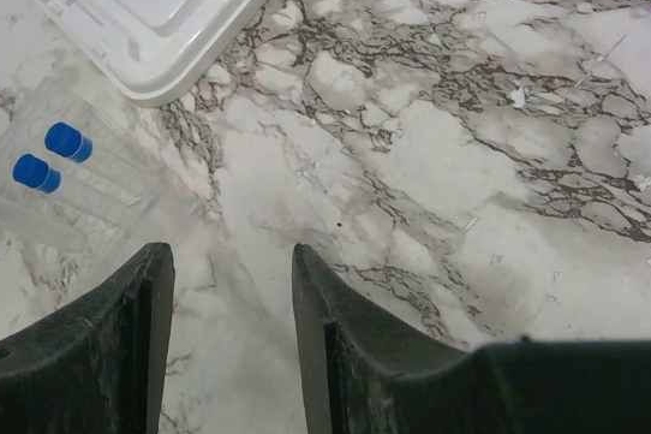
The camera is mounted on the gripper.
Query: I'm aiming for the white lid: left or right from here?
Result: Left.
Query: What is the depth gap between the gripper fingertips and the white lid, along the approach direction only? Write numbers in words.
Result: Two hundred eight millimetres.
